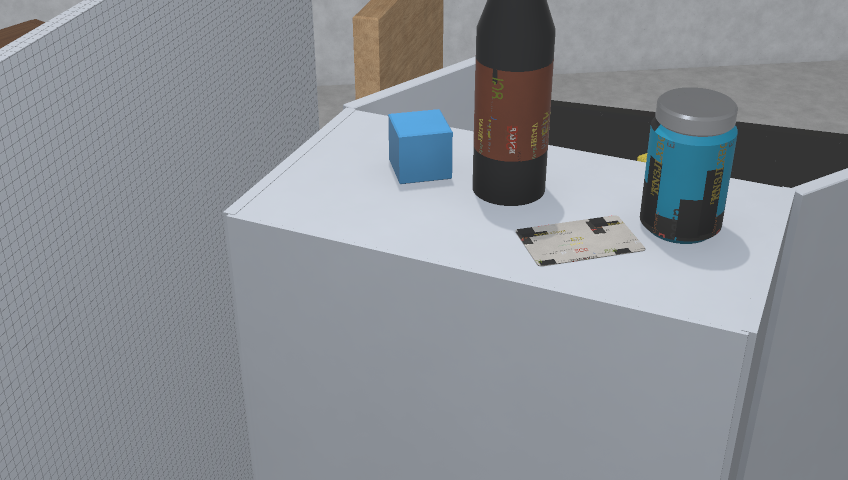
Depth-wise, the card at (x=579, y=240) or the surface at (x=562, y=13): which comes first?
the card at (x=579, y=240)
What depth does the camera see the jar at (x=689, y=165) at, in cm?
76.3 cm
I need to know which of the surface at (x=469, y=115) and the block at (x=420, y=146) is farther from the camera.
the surface at (x=469, y=115)
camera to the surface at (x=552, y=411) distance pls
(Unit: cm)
80.5 cm
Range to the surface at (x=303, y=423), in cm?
92.4 cm
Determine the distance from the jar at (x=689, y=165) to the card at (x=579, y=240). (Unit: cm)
10.0 cm
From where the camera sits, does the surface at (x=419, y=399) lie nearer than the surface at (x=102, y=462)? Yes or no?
yes
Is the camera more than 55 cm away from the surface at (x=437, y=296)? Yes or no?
yes
